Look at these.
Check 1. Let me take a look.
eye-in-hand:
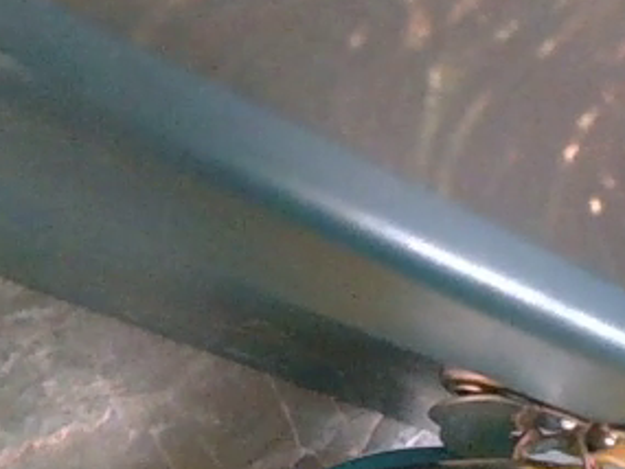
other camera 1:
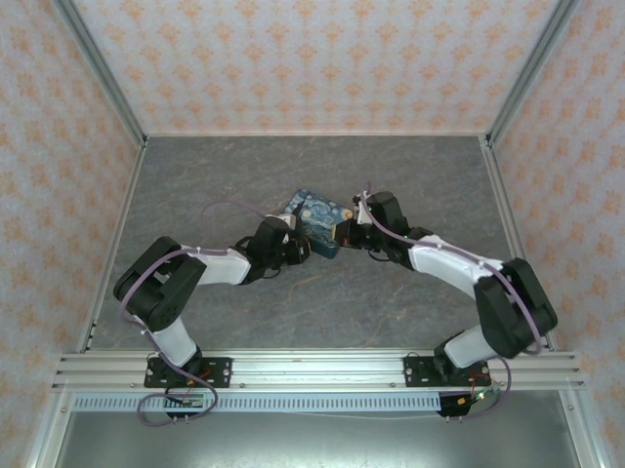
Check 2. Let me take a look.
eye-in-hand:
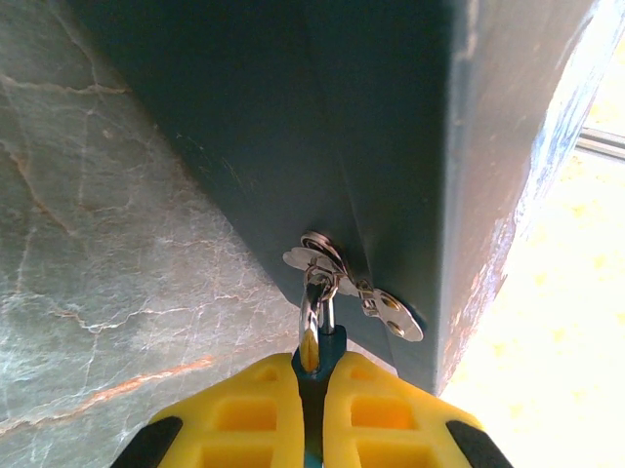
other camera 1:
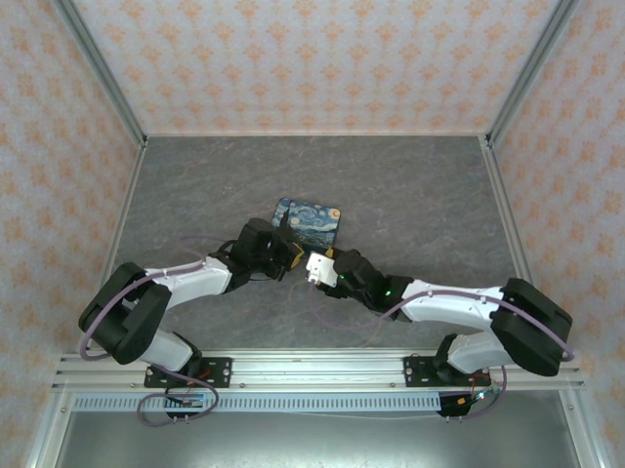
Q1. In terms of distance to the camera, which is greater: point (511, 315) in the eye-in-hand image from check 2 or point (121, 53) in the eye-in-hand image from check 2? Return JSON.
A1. {"answer": "point (511, 315) in the eye-in-hand image from check 2"}

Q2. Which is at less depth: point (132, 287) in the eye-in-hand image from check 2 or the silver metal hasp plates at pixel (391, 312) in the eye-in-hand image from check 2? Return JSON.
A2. {"answer": "silver metal hasp plates at pixel (391, 312) in the eye-in-hand image from check 2"}

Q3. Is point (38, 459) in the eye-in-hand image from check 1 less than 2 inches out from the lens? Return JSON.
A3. {"answer": false}

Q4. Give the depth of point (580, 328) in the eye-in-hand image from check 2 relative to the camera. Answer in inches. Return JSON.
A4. {"answer_in": 24.3}

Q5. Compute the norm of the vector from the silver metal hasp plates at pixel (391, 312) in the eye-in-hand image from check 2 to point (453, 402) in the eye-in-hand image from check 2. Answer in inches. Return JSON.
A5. {"answer_in": 26.3}

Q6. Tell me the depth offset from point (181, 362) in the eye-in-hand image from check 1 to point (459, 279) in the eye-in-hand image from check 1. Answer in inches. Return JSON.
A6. {"answer_in": -2.7}

